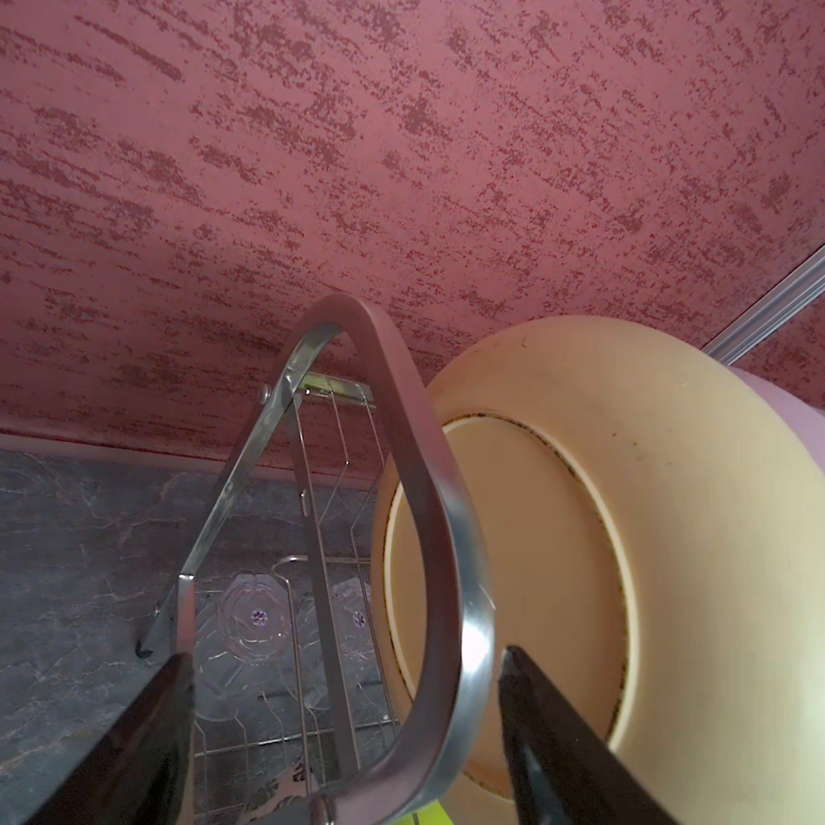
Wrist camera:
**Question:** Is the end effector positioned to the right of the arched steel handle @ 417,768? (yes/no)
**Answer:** no

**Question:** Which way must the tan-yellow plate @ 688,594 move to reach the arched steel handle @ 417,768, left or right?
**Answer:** left

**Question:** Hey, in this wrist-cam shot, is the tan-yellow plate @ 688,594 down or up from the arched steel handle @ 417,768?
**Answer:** up

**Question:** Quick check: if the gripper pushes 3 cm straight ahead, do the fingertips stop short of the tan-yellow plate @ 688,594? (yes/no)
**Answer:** no

